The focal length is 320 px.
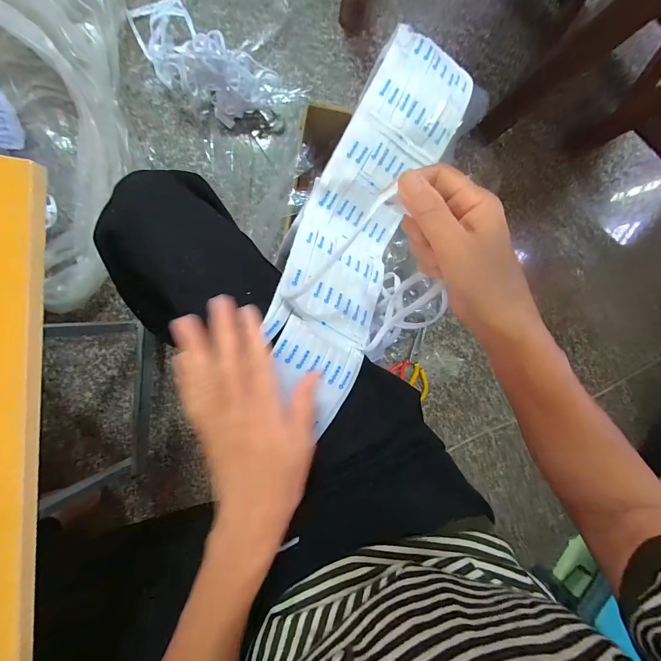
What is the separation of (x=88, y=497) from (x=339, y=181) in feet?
2.52

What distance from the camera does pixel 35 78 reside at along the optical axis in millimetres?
592

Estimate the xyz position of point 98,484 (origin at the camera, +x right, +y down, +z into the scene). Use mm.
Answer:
(-487, 323, 662)

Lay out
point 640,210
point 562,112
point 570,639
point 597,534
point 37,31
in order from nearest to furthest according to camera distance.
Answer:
point 570,639
point 597,534
point 37,31
point 562,112
point 640,210

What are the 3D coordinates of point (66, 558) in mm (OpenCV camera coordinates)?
(-496, 427, 591)

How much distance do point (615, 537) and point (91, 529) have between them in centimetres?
84.5

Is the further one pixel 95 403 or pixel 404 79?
pixel 95 403

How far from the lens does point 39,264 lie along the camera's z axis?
0.18 metres

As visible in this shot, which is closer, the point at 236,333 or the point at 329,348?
the point at 236,333

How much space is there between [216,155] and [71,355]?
1.771ft

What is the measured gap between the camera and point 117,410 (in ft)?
2.35

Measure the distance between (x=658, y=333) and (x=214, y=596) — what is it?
3.633 ft

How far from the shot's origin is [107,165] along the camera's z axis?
2.312 feet

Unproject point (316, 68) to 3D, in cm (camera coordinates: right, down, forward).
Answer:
(-3.0, -57.4, 69.1)

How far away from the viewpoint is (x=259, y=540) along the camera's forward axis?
226 millimetres

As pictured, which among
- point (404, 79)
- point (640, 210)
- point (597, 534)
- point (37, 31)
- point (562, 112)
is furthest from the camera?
point (640, 210)

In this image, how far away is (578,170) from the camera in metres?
0.77

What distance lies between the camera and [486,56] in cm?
73.0

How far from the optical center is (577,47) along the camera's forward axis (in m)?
0.64

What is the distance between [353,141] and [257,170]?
1.281 feet

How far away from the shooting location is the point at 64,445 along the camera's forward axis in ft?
2.36

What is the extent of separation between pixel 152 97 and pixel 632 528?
1.04 metres

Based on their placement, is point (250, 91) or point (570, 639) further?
point (250, 91)
